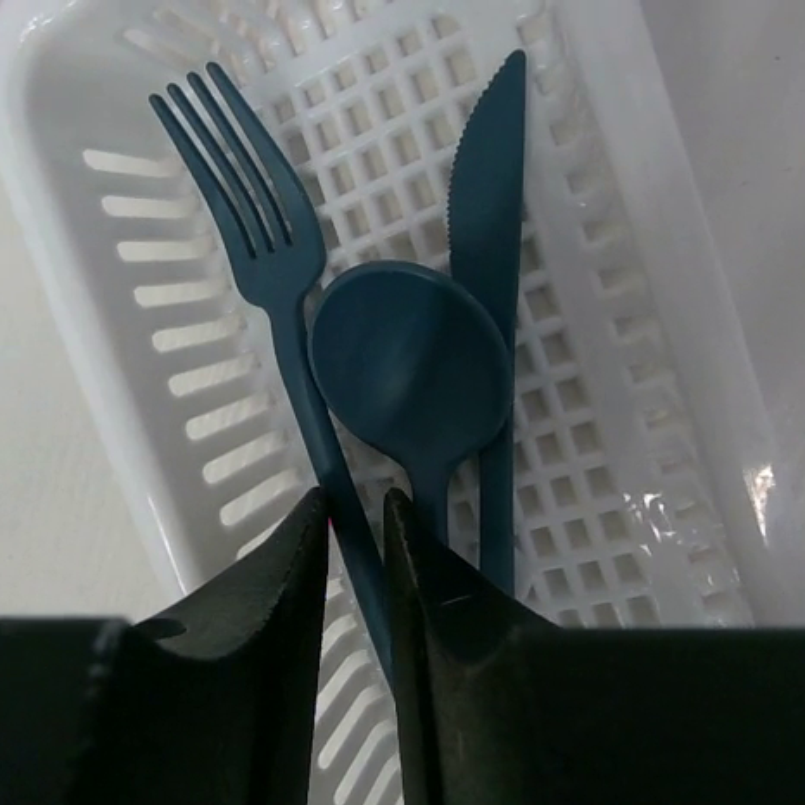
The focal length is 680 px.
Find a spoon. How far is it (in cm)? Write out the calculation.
Position in the image: (408, 363)
Edge pixels: (340, 279), (479, 446)
Apparent span = sqrt((479 - 340)**2 + (446 - 279)**2) = 217 px
Physical span ~ 4.2 cm
Distance = focal length * physical span / apparent span = 680 * 4.2 / 217 = 13.2 cm
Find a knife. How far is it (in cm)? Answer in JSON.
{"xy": [493, 173], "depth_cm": 13.1}
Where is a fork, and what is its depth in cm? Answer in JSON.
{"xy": [244, 192], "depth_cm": 14.4}
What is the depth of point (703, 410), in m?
0.137
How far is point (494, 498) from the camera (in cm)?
14.4
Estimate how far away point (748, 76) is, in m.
0.123
